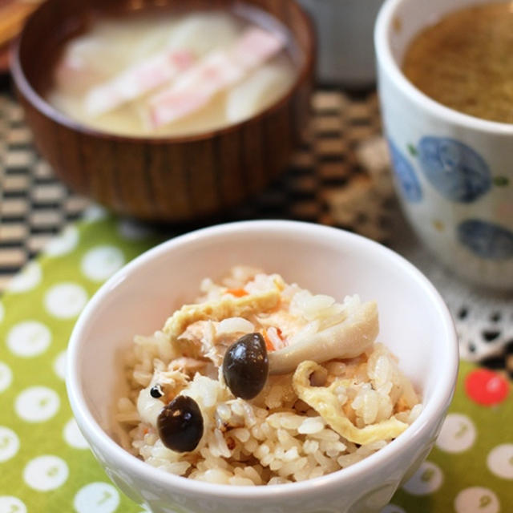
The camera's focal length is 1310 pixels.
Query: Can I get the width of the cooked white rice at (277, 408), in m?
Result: About 0.087m
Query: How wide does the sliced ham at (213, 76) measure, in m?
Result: About 0.015m
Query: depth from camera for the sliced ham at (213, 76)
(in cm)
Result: About 55.0cm
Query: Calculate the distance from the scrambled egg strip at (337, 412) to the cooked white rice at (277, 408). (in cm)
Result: About 2.1cm
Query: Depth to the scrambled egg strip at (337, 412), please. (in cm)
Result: About 37.0cm
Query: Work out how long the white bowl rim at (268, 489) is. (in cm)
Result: About 11.1cm
